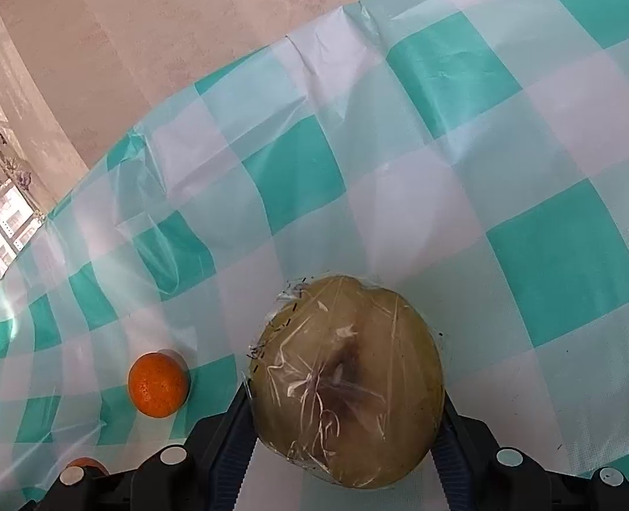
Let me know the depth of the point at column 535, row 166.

Approximately 14.1 cm.

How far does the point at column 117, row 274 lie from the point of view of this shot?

Approximately 26.5 cm.

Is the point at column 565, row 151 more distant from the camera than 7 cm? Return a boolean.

True

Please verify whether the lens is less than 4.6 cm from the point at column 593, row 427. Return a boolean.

False

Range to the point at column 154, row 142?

Approximately 22.9 cm.

